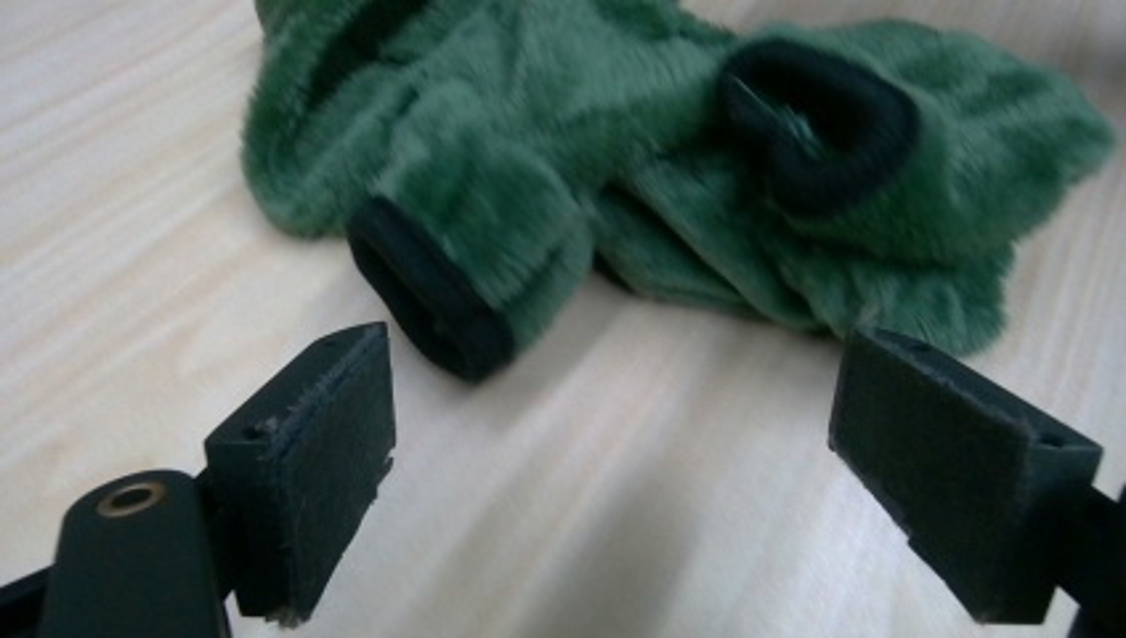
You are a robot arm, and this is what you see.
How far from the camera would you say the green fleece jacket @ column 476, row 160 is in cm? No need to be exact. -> Around 13 cm.
